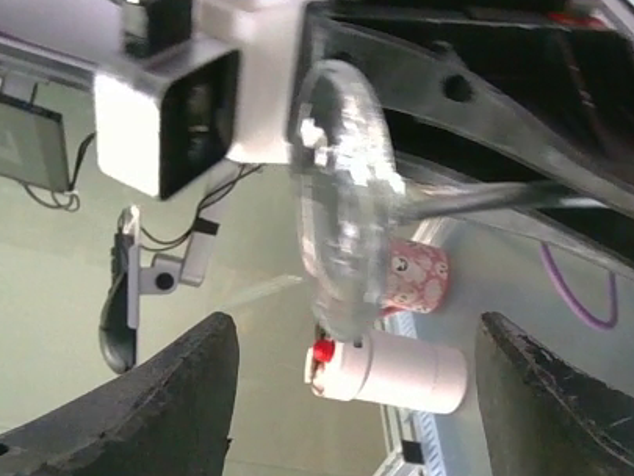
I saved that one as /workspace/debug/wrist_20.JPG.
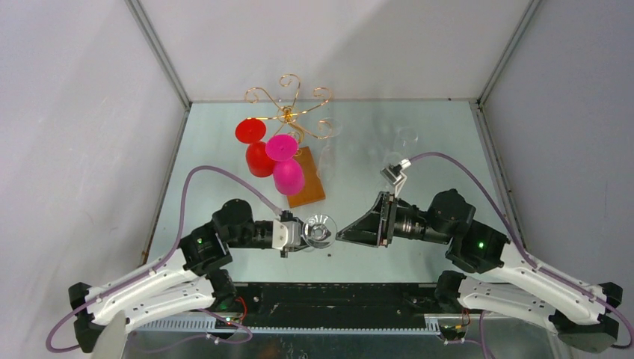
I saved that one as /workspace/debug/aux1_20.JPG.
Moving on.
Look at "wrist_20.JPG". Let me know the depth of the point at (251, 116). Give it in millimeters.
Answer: 223 mm
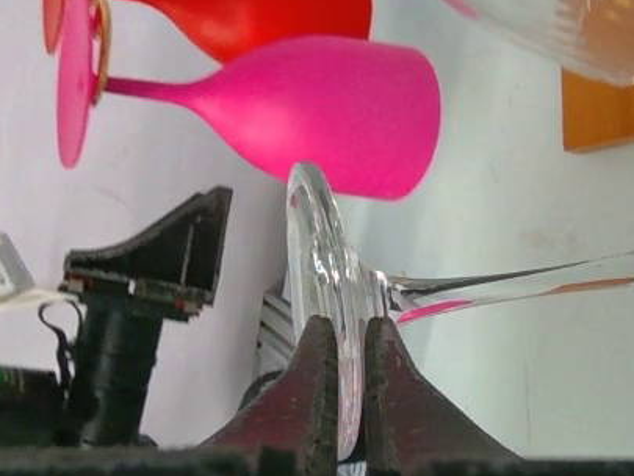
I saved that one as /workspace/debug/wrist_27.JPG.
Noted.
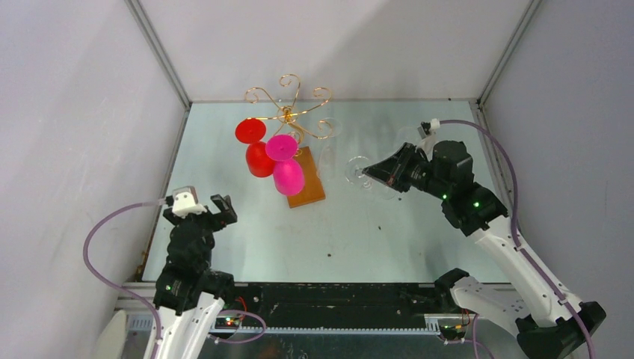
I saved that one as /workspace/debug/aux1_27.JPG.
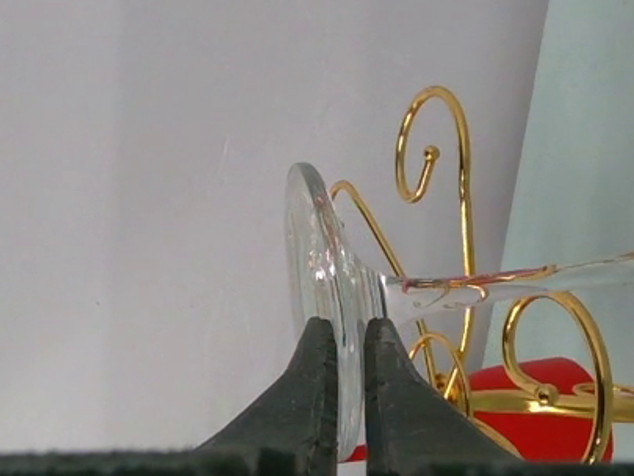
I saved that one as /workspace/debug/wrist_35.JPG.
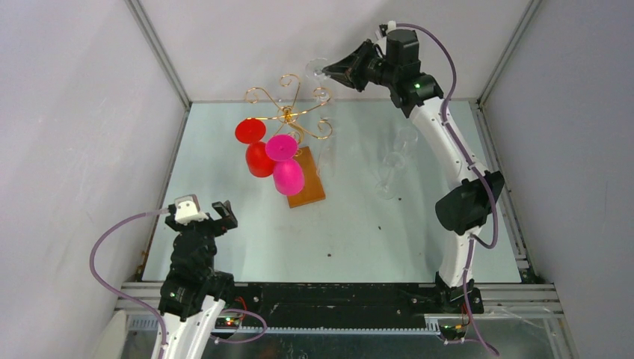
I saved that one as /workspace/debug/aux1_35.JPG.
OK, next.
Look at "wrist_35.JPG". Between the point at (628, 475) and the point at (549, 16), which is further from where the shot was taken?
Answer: the point at (549, 16)
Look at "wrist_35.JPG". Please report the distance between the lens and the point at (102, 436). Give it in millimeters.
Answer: 751 mm
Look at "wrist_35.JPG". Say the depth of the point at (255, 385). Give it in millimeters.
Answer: 788 mm
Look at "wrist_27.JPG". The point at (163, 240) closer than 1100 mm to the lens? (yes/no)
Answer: yes
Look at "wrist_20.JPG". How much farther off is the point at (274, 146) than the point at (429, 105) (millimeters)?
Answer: 43 mm
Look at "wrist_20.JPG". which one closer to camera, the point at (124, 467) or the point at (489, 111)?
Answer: the point at (124, 467)
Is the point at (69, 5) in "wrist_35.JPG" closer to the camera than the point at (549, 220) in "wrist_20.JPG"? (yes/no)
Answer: no
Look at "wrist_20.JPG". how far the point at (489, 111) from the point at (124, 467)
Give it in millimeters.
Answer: 139 mm
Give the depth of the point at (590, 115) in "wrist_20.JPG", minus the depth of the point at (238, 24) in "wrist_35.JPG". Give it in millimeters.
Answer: -498 mm
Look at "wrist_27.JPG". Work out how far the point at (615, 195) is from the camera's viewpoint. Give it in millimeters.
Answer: 441 mm
